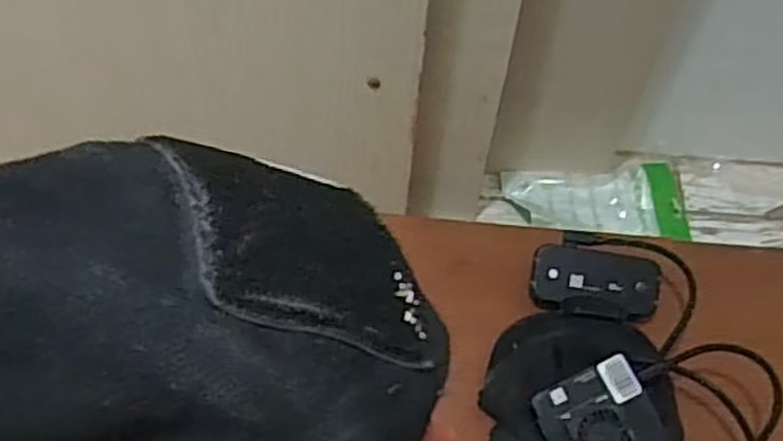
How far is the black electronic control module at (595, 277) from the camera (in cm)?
67.0
